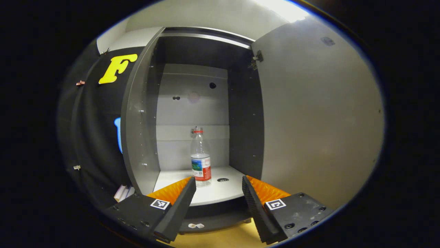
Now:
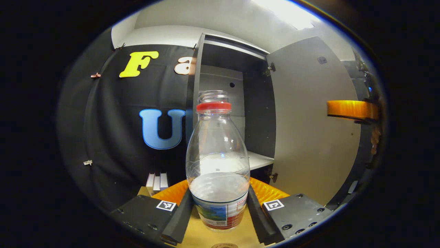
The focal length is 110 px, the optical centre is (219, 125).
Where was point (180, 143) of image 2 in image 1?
hidden
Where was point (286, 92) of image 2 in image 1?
[279, 89]
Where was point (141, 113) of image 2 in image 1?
[115, 121]
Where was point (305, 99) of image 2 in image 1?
[310, 99]
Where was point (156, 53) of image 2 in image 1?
[135, 56]
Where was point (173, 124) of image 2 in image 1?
hidden
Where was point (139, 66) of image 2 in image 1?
[117, 71]
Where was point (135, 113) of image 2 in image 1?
[111, 121]
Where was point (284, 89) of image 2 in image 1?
[276, 85]
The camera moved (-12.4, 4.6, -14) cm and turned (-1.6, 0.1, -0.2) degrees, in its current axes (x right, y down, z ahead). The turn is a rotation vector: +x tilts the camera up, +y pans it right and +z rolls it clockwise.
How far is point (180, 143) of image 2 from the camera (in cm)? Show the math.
Match in image 1: hidden, so can't triangulate
Estimated depth ≈ 71.3 cm
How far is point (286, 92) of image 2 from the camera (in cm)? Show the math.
Match in image 1: (279, 89)
Lens distortion: too large to triangulate
Estimated depth ≈ 38.6 cm
